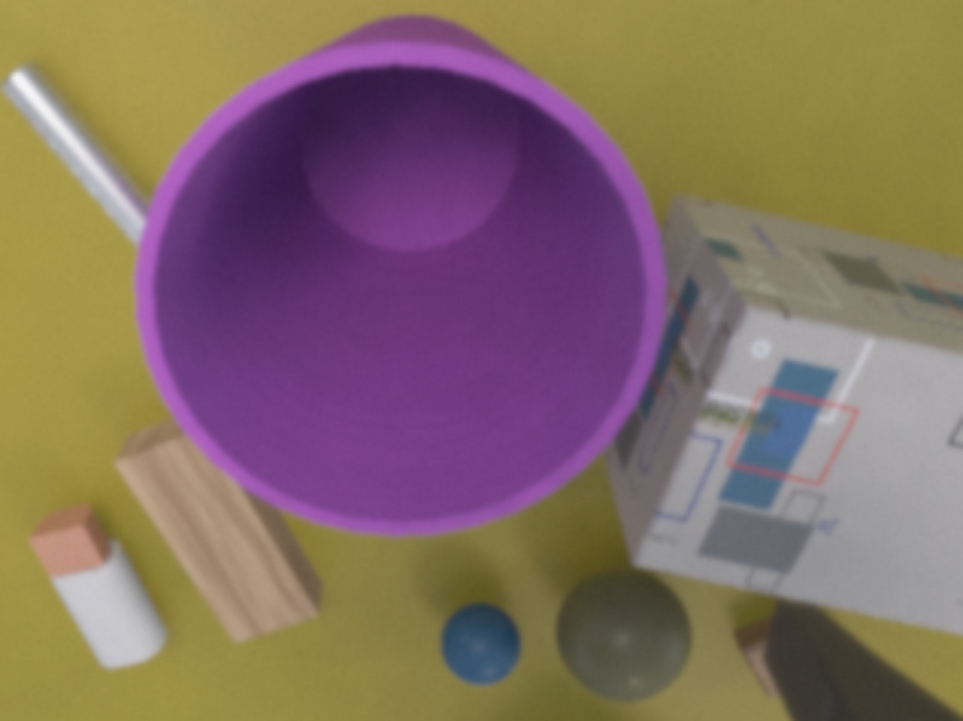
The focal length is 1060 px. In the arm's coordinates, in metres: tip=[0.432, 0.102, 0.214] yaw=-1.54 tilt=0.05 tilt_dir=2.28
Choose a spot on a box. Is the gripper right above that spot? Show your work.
Box: at (879, 431)
Where the gripper would land: (408, 151)
Offset right in the image ≈ 0.099 m
Offset up in the image ≈ -0.036 m
Image right, in the arm's axes = (cos(yaw), sin(yaw)) = (cos(-1.54), sin(-1.54)) = (0.031, -1.000)
Image up, in the arm's axes = (-sin(yaw), cos(yaw)) = (1.000, 0.031)
Move = offset right * image right + offset up * image up = 0.099 * (0.031, -1.000) + (-0.036) * (1.000, 0.031) = (-0.033, -0.100) m
New position = tip + move = (0.432, 0.102) + (-0.033, -0.100) = (0.399, 0.002) m
Length of the move = sqrt((-0.033)^2 + (-0.100)^2) = 0.105 m
Lined up (within 0.02 m)? 0.105 >= 0.02, so no
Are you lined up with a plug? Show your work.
Plug: at (98, 586)
Where the gripper would land: (408, 151)
Offset right in the image ≈ -0.091 m
Offset up in the image ≈ -0.131 m
Image right, in the arm's axes = (cos(yaw), sin(yaw)) = (cos(-1.54), sin(-1.54)) = (0.031, -1.000)
Image up, in the arm's axes = (-sin(yaw), cos(yaw)) = (1.000, 0.031)
Move = offset right * image right + offset up * image up = -0.091 * (0.031, -1.000) + (-0.131) * (1.000, 0.031) = (-0.134, 0.087) m
New position = tip + move = (0.432, 0.102) + (-0.134, 0.087) = (0.298, 0.189) m
Length of the move = sqrt((-0.134)^2 + 0.087^2) = 0.160 m
Lined up (within 0.02 m)? 0.160 >= 0.02, so no
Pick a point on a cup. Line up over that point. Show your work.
Cup: at (401, 283)
Where the gripper would land: (408, 151)
Offset right in the image ≈ -0.001 m
Offset up in the image ≈ -0.028 m
Image right, in the arm's axes = (cos(yaw), sin(yaw)) = (cos(-1.54), sin(-1.54)) = (0.031, -1.000)
Image up, in the arm's axes = (-sin(yaw), cos(yaw)) = (1.000, 0.031)
Move = offset right * image right + offset up * image up = -0.001 * (0.031, -1.000) + (-0.028) * (1.000, 0.031) = (-0.028, 0.000) m
New position = tip + move = (0.432, 0.102) + (-0.028, 0.000) = (0.404, 0.102) m
Length of the move = sqrt((-0.028)^2 + 0.000^2) = 0.028 m
Lined up to begin with (within 0.02 m)? 0.028 >= 0.02, so no
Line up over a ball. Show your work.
Ball: at (622, 634)
Where the gripper would land: (408, 151)
Offset right in the image ≈ 0.065 m
Offset up in the image ≈ -0.126 m
Image right, in the arm's axes = (cos(yaw), sin(yaw)) = (cos(-1.54), sin(-1.54)) = (0.031, -1.000)
Image up, in the arm's axes = (-sin(yaw), cos(yaw)) = (1.000, 0.031)
Move = offset right * image right + offset up * image up = 0.065 * (0.031, -1.000) + (-0.126) * (1.000, 0.031) = (-0.124, -0.069) m
New position = tip + move = (0.432, 0.102) + (-0.124, -0.069) = (0.308, 0.033) m
Length of the move = sqrt((-0.124)^2 + (-0.069)^2) = 0.142 m
Lined up to begin with (within 0.02 m)? 0.142 >= 0.02, so no
